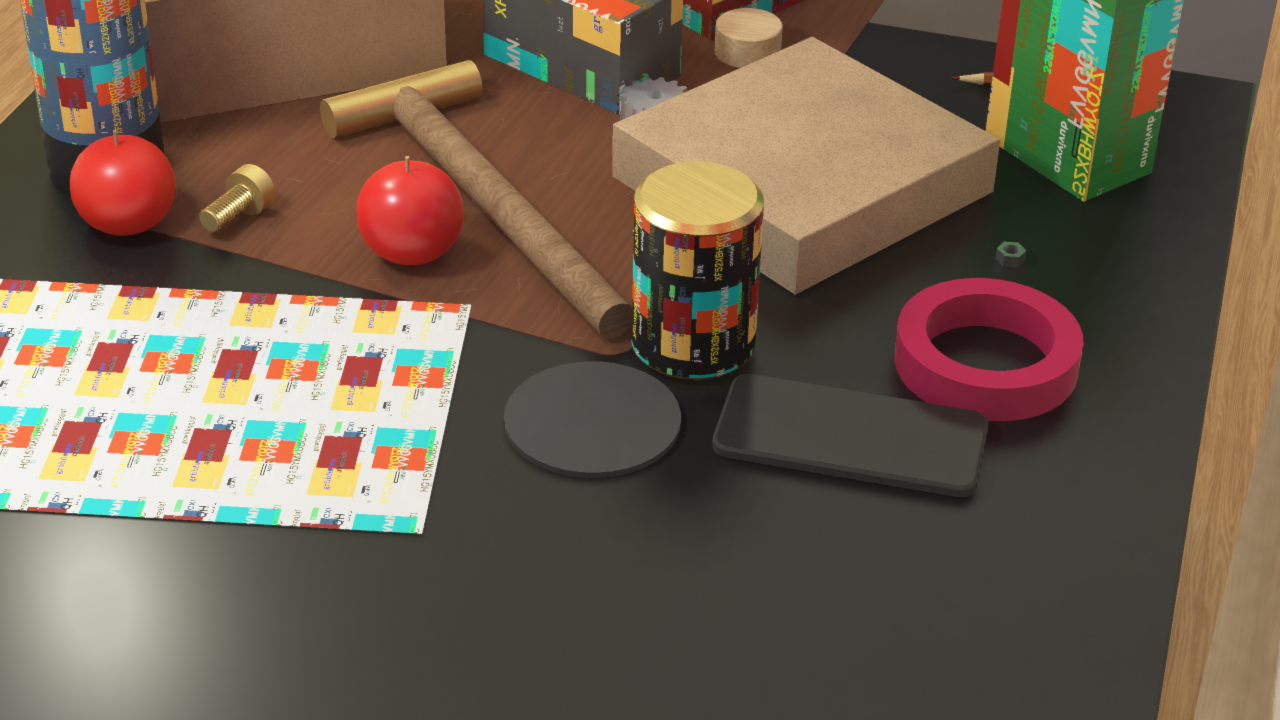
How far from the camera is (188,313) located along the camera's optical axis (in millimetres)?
1378

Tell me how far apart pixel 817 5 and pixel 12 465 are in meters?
0.726

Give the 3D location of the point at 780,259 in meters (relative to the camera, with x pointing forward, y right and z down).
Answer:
(1.402, 0.087, -0.062)

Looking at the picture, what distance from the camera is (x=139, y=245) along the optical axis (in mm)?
1437

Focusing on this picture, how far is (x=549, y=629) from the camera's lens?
117.0 cm

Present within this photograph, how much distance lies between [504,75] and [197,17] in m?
0.222

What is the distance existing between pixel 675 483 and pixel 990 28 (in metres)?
0.844

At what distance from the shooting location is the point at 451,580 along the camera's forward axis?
1197 mm

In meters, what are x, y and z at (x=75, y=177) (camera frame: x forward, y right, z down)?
(1.415, -0.351, -0.114)

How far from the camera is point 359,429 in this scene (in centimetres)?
129.3

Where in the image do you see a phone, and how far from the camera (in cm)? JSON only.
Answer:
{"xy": [852, 435], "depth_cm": 128.6}

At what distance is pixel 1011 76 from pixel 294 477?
56.6 centimetres

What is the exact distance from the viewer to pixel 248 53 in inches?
60.75

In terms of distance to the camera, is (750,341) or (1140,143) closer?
(750,341)

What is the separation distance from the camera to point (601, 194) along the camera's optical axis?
149.1cm

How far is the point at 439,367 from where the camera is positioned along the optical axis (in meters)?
1.340

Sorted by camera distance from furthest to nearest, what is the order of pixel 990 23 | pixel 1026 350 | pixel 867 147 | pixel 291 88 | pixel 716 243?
pixel 990 23 → pixel 291 88 → pixel 867 147 → pixel 1026 350 → pixel 716 243

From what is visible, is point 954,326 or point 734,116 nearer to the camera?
point 954,326

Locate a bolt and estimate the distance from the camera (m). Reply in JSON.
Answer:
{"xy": [240, 197], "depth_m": 1.444}
